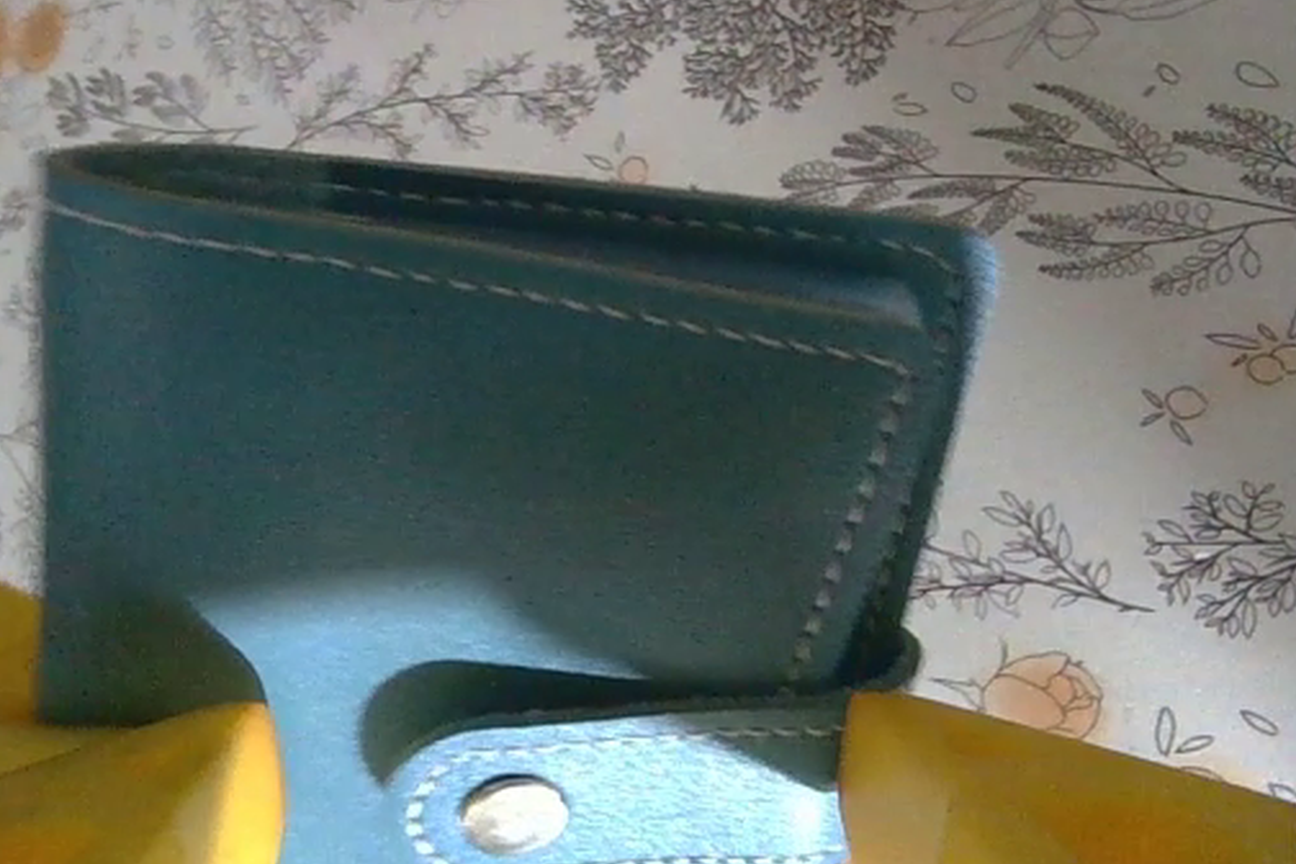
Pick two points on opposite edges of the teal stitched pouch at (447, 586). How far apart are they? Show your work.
Physical size ≈ 7.5 cm
Endpoints: (46, 547), (901, 631)
Size in pixels = √((901 − 46)² + (631 − 547)²) = 859 px
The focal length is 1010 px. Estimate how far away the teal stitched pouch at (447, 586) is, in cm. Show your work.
Depth = focal length × physical size / size in pixels = 1010 × 7.5 / 859 = 8.8 cm
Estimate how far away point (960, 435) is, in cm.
18.8
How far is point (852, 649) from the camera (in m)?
0.089
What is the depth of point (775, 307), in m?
0.079
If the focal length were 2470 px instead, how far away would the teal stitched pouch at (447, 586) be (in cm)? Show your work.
Depth = focal length × physical size / size in pixels = 2470 × 7.5 / 859 = 21.6 cm
